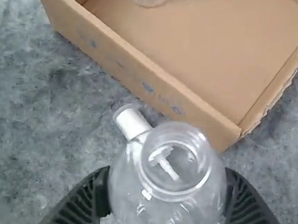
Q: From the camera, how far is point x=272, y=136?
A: 0.219m
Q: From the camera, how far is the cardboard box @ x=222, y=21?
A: 0.250m
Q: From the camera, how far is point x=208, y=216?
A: 0.113m
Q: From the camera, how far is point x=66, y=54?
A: 0.238m
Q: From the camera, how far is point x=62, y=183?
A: 0.205m
